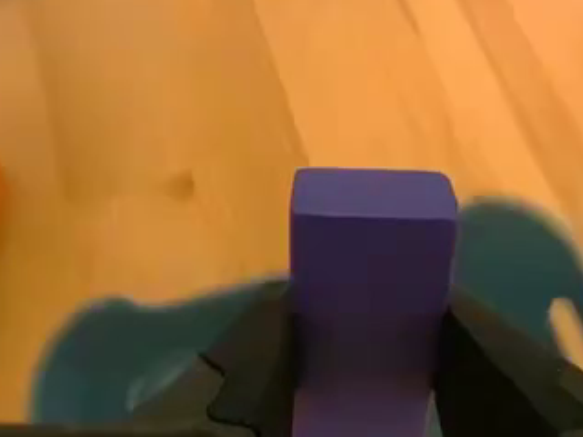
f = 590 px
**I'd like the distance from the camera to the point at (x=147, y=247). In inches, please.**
9.1 inches

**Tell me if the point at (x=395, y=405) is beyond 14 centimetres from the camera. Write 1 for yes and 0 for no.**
0

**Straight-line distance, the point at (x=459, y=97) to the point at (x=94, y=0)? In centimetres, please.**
17.3 centimetres

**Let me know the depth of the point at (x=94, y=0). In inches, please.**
10.7 inches

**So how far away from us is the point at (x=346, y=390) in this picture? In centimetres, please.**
9.6 centimetres

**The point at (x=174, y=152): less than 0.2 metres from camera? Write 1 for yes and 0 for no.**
0

